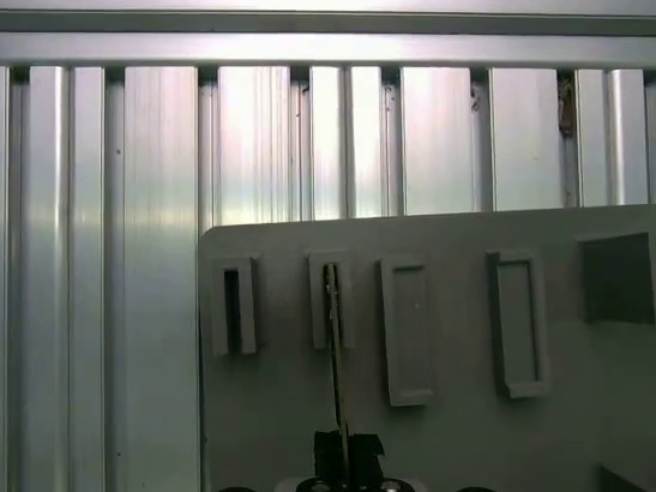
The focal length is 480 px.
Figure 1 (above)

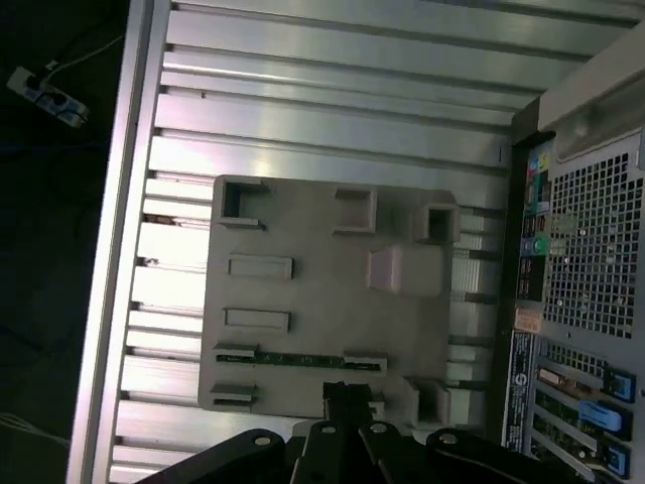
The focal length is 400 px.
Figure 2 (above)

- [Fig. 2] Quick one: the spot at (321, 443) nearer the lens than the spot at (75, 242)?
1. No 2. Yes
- 2
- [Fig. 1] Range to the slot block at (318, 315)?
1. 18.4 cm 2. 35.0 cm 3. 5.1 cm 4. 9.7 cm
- 1
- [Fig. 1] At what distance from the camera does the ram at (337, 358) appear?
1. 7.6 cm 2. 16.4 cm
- 2
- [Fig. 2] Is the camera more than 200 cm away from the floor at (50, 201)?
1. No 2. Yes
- 1
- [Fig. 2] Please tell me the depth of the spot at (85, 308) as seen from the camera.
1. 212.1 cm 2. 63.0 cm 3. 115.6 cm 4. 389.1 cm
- 3
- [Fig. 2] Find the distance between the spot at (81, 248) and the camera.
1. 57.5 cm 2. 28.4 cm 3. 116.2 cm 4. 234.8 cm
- 3
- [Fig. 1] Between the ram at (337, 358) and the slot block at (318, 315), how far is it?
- 2.4 cm
